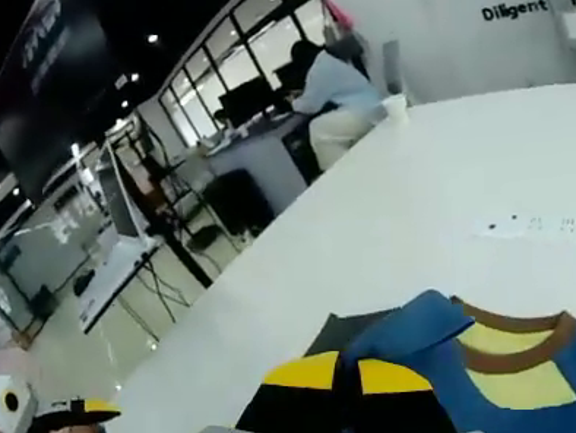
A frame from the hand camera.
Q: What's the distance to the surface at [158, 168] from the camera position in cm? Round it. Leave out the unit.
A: 290
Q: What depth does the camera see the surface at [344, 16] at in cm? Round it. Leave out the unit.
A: 212
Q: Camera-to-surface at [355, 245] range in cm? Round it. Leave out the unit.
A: 46
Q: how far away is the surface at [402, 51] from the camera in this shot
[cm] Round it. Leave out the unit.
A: 212
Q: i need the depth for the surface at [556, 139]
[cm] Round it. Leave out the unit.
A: 38
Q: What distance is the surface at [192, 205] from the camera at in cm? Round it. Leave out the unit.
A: 428
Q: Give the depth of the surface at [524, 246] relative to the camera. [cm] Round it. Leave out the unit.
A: 27
